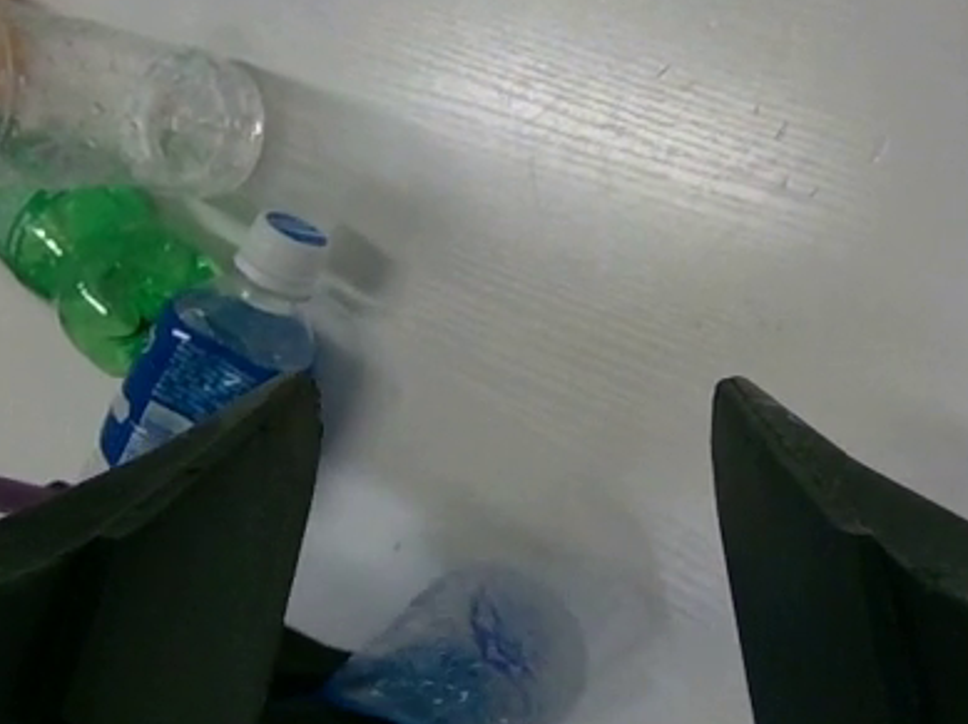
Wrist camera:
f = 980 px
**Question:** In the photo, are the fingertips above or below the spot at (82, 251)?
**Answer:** Below.

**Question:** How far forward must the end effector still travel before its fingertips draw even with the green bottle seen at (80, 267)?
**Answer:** 17 centimeters forward.

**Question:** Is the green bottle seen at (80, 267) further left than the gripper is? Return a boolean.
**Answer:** true

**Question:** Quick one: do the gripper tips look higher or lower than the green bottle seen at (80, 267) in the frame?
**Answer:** Lower.

